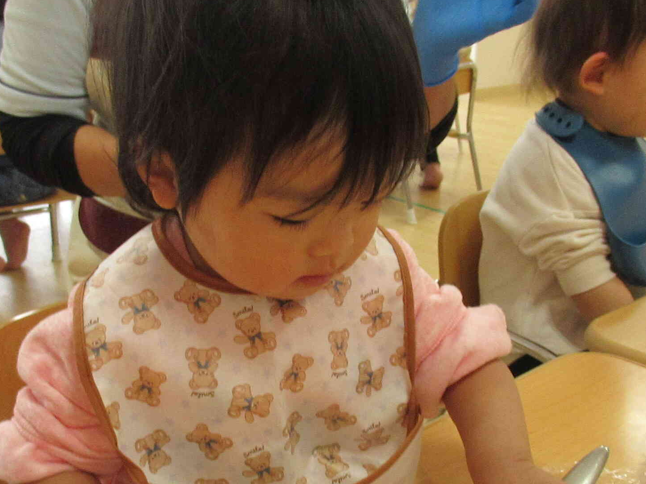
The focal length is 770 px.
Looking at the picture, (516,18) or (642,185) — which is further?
(642,185)

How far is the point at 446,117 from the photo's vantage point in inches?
46.7

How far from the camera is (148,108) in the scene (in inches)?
21.5

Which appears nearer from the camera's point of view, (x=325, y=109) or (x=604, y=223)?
(x=325, y=109)

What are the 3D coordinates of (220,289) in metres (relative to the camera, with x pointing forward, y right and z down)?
(0.67, -0.09, 0.04)

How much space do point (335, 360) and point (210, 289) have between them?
0.43 ft

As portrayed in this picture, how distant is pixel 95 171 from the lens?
38.6 inches

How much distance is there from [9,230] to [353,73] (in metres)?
2.55

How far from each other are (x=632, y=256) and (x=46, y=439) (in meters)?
0.96

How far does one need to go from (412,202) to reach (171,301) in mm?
2986

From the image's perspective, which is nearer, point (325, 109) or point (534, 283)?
point (325, 109)

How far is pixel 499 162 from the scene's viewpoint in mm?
4307

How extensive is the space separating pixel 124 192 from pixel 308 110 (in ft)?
1.05

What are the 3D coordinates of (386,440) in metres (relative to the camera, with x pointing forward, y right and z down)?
(0.71, 0.06, 0.19)

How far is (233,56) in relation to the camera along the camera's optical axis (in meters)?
0.51

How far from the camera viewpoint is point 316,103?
51 centimetres

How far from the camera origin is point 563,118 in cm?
126

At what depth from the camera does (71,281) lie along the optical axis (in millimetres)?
1313

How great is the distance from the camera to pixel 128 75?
1.86 feet

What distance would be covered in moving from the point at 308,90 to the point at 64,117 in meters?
0.64

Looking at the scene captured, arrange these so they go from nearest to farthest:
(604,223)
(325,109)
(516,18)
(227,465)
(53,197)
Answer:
(325,109), (227,465), (516,18), (604,223), (53,197)

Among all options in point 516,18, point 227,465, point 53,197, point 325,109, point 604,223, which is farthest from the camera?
point 53,197

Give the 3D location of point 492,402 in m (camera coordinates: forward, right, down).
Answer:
(0.68, 0.15, 0.14)
